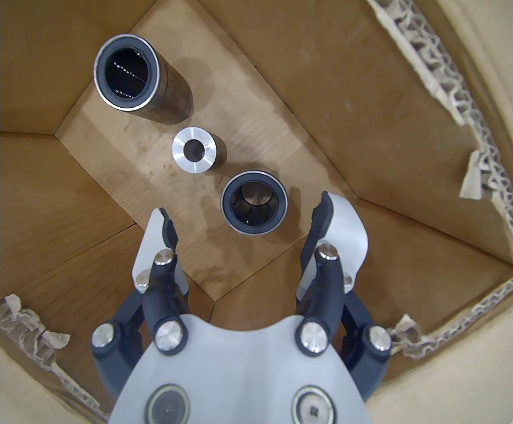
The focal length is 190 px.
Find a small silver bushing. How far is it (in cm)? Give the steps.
Pixel: (194, 149)
Edges: (198, 127), (198, 173)
Size in the image = 173 - 127 = 46 px
True size: about 3.6 cm
Distance from the camera = focal length * true size / size in the image = 190 * 3.6 / 46 = 14.9 cm
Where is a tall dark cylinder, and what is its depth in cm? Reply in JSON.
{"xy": [132, 86], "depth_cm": 15.5}
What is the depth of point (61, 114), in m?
0.200
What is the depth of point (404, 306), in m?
0.088
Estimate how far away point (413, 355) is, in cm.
7.4
